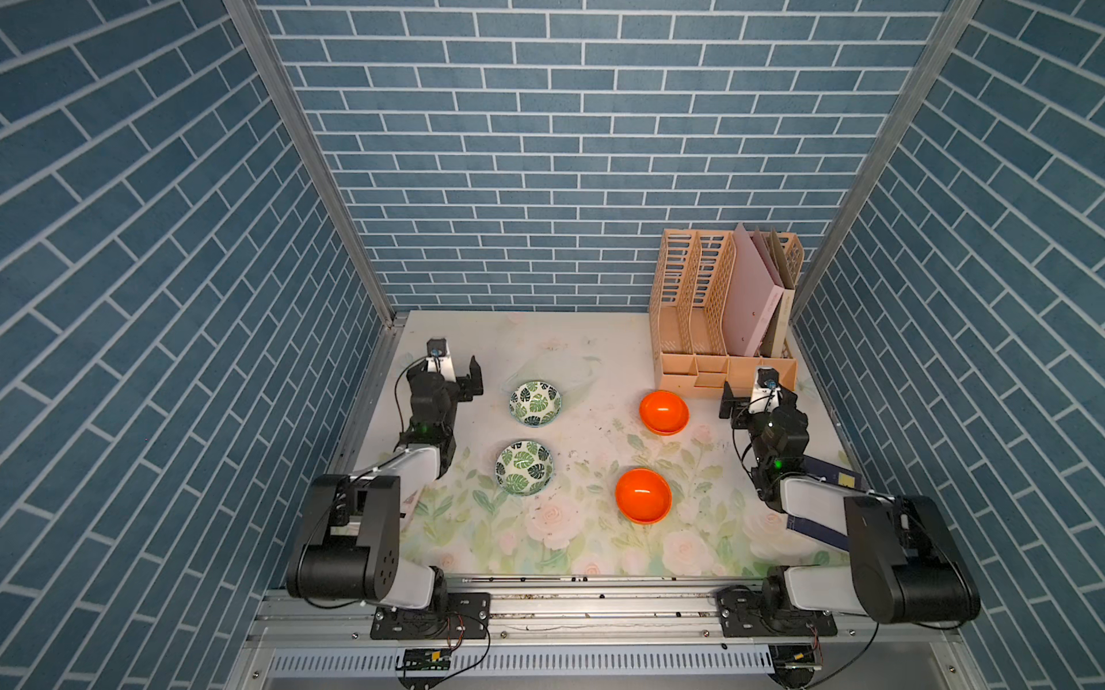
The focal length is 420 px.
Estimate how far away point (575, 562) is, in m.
0.814
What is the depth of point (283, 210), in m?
0.831
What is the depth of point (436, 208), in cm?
101.2
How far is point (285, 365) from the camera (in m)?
0.826
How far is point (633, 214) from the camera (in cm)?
101.6
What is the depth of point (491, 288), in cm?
121.0
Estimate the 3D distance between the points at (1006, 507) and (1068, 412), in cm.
17.7
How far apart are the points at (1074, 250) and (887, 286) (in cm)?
33.6
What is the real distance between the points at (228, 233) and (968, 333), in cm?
123.7
